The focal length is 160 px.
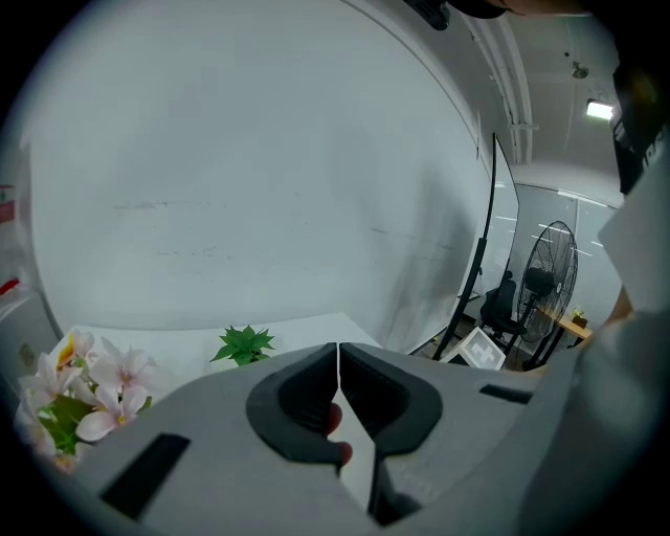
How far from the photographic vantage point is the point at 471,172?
1017 mm

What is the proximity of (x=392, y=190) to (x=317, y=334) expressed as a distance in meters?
0.601

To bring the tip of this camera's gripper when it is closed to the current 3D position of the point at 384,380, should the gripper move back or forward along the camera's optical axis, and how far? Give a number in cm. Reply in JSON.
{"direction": "back", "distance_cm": 4.6}

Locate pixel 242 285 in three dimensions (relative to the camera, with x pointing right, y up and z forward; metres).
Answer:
(-0.263, -0.051, 0.405)

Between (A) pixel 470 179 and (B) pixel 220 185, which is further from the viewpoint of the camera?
(A) pixel 470 179

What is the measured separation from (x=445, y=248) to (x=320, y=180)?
3.395ft

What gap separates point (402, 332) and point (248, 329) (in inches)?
41.46

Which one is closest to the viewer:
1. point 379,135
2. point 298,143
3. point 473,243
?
point 298,143

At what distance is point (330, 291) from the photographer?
1.885ft

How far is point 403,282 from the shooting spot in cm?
82.5

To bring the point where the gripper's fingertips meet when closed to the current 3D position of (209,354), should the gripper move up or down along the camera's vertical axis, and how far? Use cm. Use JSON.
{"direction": "down", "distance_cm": 14.4}

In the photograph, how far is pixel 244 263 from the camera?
0.394m

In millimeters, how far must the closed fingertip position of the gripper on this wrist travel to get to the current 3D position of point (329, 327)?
384

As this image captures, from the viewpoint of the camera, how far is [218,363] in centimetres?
26.0

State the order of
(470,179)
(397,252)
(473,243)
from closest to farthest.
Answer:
(397,252) < (470,179) < (473,243)

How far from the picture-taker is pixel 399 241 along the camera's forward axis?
70.1 cm

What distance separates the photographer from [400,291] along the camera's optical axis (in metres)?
0.836

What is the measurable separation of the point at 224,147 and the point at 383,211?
56.3cm

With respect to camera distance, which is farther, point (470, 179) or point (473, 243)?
point (473, 243)

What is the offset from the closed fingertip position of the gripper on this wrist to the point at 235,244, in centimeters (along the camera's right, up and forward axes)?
(-26.9, 11.3, 25.7)

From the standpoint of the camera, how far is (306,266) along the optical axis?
1.622ft

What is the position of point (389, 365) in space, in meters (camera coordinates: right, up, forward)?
(0.028, -0.051, 0.072)

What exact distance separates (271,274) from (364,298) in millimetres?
420

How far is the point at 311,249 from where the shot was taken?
487mm

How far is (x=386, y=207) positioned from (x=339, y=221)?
23.2cm

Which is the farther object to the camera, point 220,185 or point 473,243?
point 473,243

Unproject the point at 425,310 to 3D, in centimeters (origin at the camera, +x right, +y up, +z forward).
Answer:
(71.5, -34.5, 114.4)
